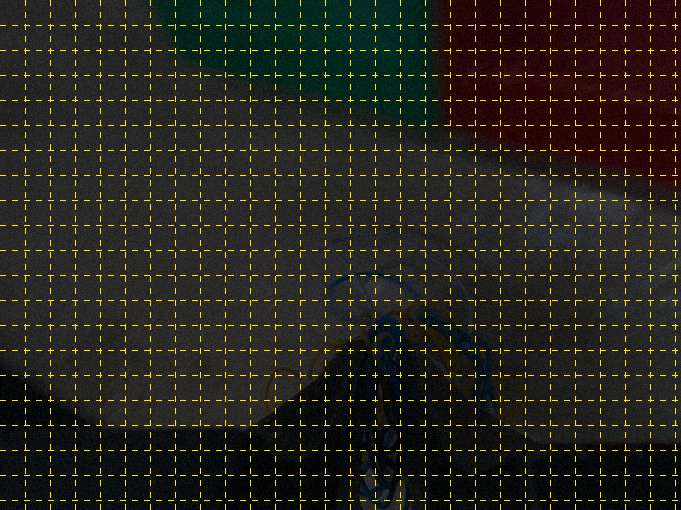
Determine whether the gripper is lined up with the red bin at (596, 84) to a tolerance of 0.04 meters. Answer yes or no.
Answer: No
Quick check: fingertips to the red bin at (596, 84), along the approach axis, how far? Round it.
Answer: 0.04 meters
